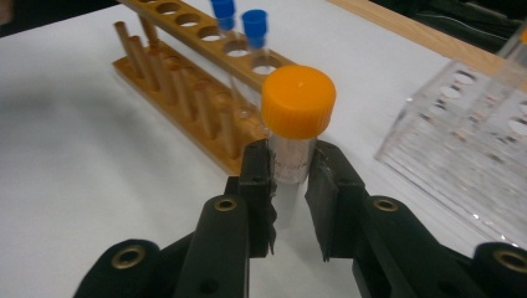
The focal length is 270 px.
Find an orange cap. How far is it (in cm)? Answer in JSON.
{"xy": [298, 93], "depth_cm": 6.0}
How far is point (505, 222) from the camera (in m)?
0.20
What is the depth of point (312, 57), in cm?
34.4
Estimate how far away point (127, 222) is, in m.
0.21
